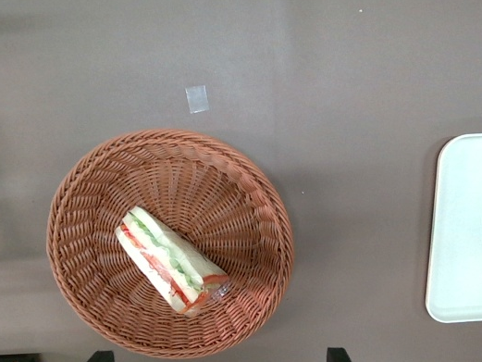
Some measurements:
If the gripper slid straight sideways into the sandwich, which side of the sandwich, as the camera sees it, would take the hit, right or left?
Right.
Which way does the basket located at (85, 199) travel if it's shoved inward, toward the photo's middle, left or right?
Right.
